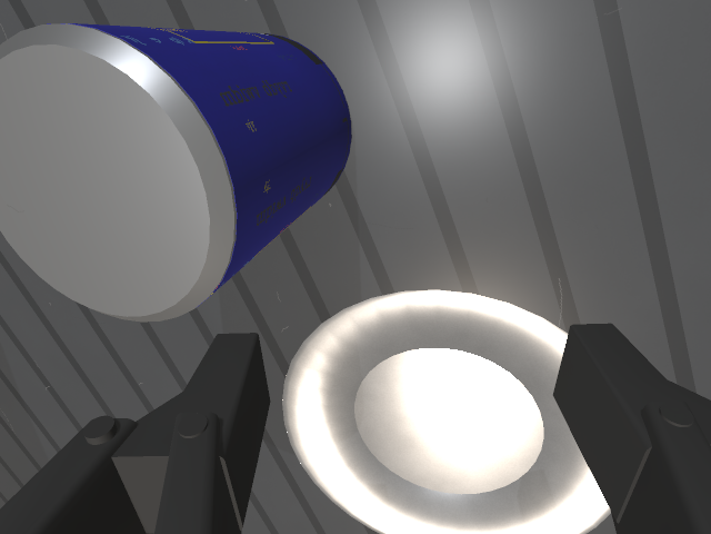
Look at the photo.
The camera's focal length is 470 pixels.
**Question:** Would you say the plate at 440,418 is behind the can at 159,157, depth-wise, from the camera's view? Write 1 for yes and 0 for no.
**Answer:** 1

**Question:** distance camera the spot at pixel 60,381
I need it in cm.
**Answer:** Approximately 32.5 centimetres.

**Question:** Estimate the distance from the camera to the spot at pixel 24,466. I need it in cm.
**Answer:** Roughly 38.6 centimetres from the viewpoint.

